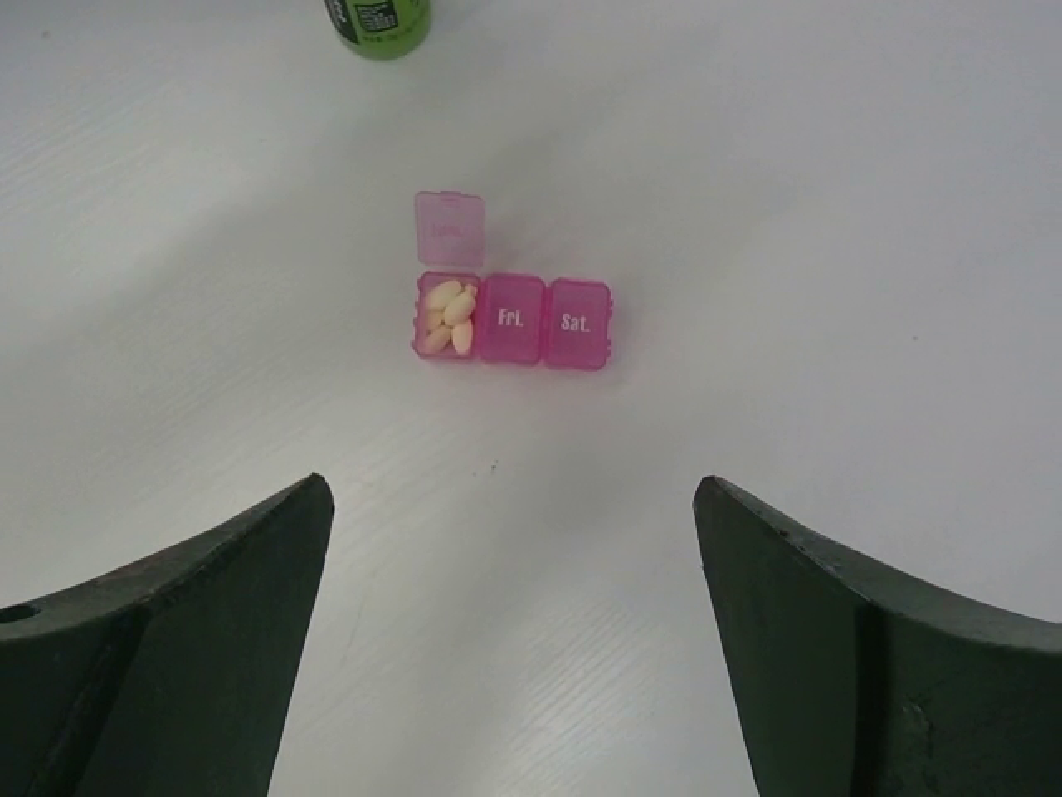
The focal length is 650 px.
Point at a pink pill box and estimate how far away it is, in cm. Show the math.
Location: (528, 322)
Opposite edges: (422, 274), (607, 287)
Span in the image = sqrt((607 - 422)^2 + (287 - 274)^2) = 185 px
True span ≈ 8.2 cm
Distance from the camera = focal length * true span / span in the image = 650 * 8.2 / 185 = 28.8 cm
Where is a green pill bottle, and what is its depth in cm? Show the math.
Location: (389, 29)
Opposite edges: (337, 29), (427, 29)
Span in the image = 427 - 337 = 90 px
True span ≈ 4.2 cm
Distance from the camera = focal length * true span / span in the image = 650 * 4.2 / 90 = 30.3 cm
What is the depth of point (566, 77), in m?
0.32
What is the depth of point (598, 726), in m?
0.28
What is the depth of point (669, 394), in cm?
30.5
